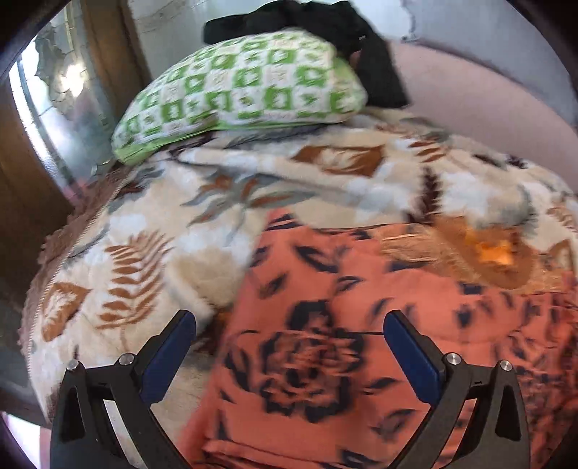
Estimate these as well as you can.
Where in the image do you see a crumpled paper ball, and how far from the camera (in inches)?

Not in this picture

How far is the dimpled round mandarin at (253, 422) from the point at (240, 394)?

Dimpled round mandarin not found

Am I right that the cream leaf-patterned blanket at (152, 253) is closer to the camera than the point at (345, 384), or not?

No

